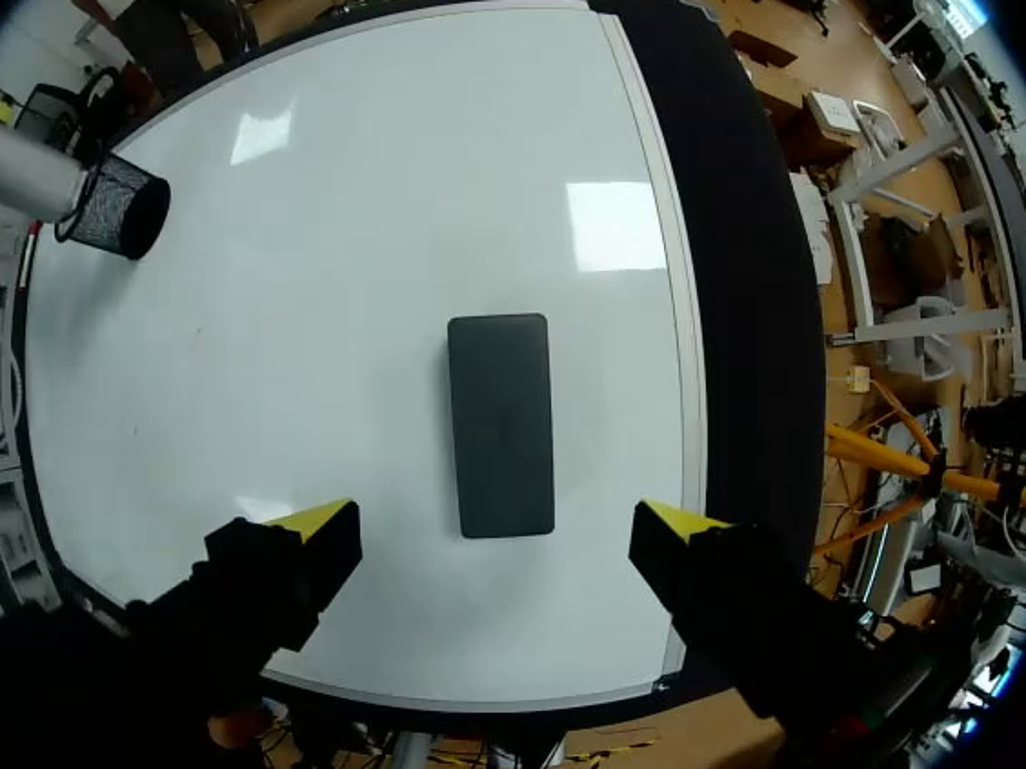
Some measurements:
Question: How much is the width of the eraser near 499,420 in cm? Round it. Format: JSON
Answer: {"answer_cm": 5}

